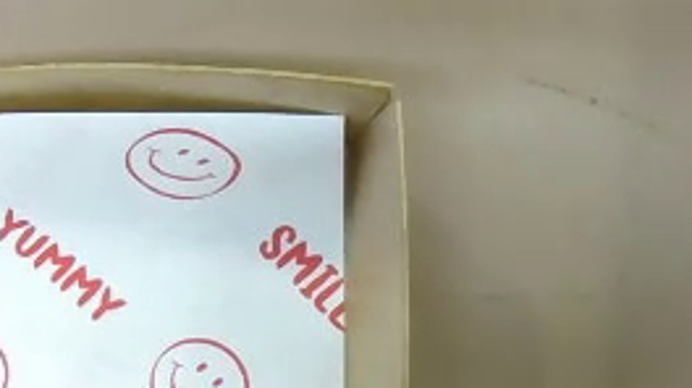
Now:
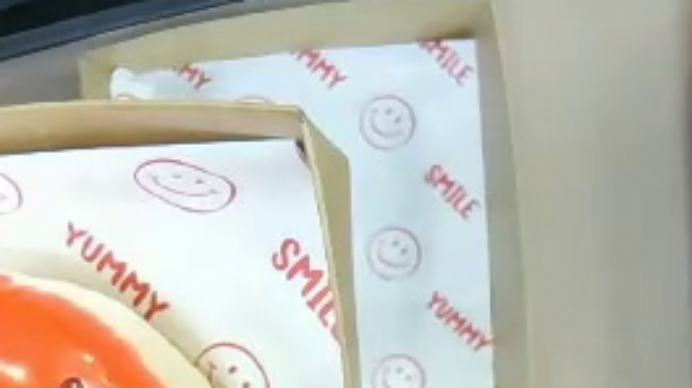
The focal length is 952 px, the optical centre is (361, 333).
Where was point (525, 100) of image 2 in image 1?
out of view
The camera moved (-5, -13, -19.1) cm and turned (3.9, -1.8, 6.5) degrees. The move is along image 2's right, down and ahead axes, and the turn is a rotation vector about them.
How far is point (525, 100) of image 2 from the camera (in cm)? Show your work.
Match in image 1: out of view, so can't triangulate
Depth by eye ≈ 29.7 cm
